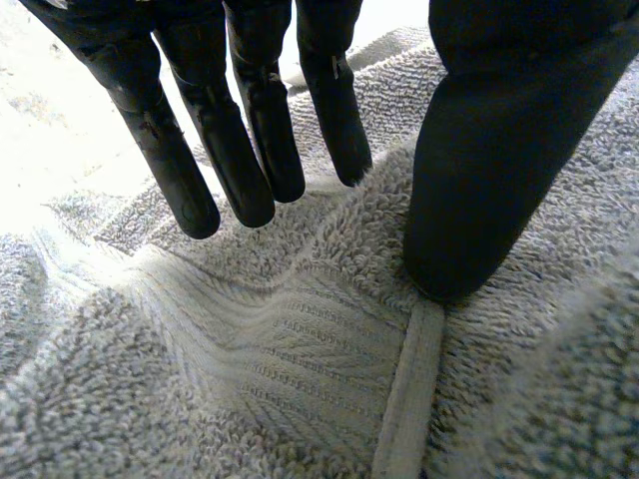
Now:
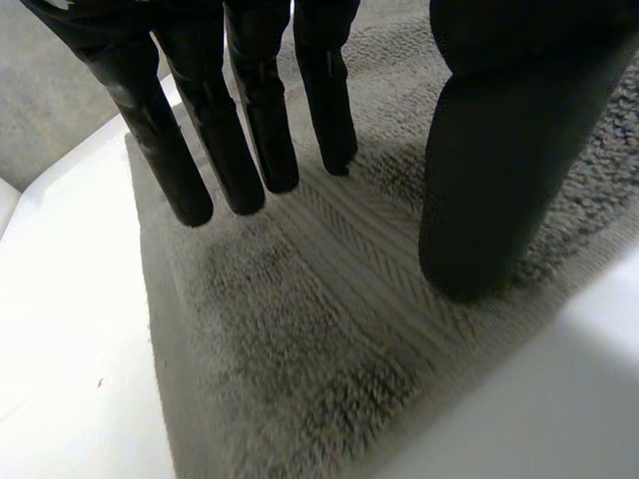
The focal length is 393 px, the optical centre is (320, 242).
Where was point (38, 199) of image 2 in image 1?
out of view
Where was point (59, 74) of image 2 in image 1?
out of view
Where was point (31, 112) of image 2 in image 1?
out of view
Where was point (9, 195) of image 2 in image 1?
out of view
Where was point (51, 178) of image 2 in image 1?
out of view
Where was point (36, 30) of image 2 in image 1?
out of view
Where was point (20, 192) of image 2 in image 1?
out of view
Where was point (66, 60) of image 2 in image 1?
out of view
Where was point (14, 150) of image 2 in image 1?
out of view
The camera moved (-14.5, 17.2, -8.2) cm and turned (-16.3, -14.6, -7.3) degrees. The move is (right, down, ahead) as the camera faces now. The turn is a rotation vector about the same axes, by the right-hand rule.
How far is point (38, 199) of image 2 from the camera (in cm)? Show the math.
In image 1: out of view, so can't triangulate
Depth ~ 48.7 cm
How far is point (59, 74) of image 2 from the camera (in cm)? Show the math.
In image 1: out of view, so can't triangulate
Depth ~ 56.7 cm
